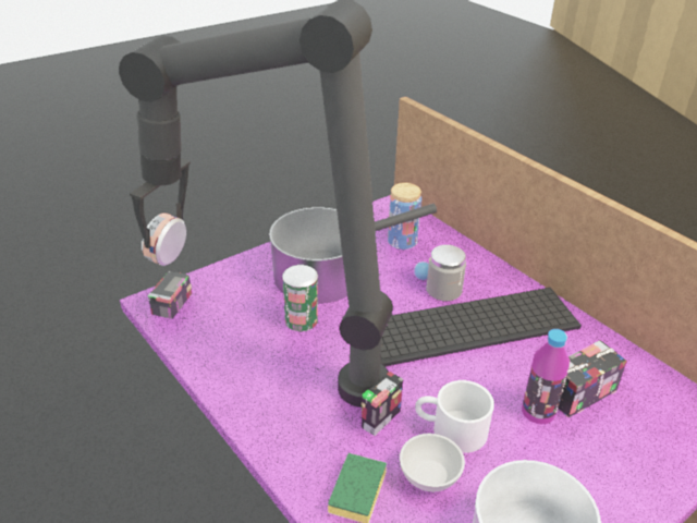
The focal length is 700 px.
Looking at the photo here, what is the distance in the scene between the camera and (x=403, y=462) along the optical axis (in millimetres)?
1100

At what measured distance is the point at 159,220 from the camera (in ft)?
3.884

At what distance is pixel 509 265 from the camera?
5.186 feet

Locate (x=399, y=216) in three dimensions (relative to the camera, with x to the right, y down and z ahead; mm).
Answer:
(110, -98, 1500)

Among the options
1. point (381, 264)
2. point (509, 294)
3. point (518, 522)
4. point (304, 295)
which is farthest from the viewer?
point (381, 264)

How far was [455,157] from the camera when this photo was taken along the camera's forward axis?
1603 millimetres

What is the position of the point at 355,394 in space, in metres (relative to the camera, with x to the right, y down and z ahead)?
(0.013, 0.232, 1.209)

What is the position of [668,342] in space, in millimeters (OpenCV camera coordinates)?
(610, 155, 1303)

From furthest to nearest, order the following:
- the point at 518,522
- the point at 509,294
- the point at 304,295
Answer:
1. the point at 509,294
2. the point at 304,295
3. the point at 518,522

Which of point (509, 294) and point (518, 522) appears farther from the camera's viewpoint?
point (509, 294)

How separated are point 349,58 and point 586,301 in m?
0.820

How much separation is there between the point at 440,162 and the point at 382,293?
1.928 ft

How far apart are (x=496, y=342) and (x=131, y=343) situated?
5.664 ft

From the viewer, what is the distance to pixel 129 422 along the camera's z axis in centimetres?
235.9

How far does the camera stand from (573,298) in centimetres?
145.9

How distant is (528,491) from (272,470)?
403 mm

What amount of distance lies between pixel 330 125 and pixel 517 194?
66.0 centimetres

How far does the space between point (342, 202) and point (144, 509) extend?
1.478 meters

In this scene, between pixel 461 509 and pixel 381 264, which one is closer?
pixel 461 509

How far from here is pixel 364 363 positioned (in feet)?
3.892

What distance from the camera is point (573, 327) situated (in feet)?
4.572

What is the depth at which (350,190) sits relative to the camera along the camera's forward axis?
39.32 inches
